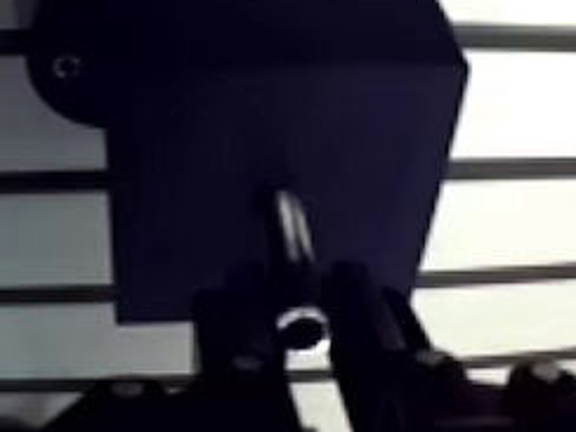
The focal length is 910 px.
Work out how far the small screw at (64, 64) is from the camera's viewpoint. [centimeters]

23.4 centimeters

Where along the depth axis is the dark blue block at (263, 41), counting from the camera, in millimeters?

181 millimeters

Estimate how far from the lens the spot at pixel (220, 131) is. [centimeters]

18.3 centimeters

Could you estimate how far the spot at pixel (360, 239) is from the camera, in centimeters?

20.6 centimeters

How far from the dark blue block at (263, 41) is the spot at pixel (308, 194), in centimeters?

3.6 centimeters

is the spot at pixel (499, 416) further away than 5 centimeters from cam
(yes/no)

yes

